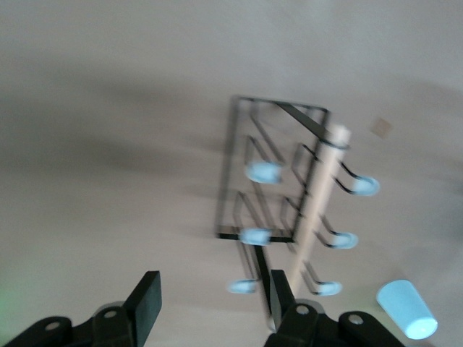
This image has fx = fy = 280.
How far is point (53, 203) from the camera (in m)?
0.42
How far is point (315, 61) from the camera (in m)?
0.36
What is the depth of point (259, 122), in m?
0.39
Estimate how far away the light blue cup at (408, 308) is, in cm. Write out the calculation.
Real span ≈ 6.6 cm
Edges: (393, 320), (422, 299)
Apparent span = √((422 - 393)² + (320 - 299)²) = 36 px
Distance = focal length · real span / apparent span = 280 · 6.6 / 36 = 51.3 cm
